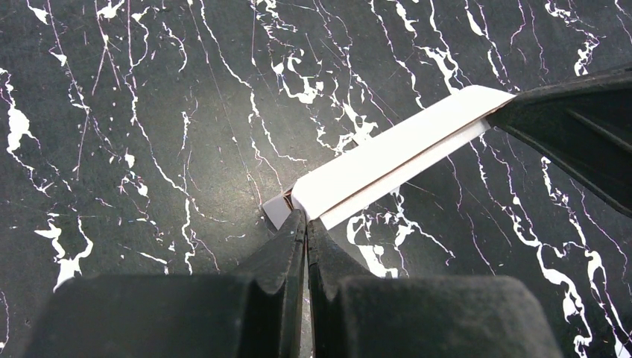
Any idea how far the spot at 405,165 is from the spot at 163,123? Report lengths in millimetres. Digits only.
163
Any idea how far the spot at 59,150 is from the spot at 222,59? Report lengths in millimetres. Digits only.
123
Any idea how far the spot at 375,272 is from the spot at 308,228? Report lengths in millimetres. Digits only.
121
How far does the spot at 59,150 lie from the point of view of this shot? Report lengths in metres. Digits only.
0.202
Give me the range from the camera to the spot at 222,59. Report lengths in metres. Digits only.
0.237
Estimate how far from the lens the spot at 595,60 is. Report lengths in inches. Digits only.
12.8
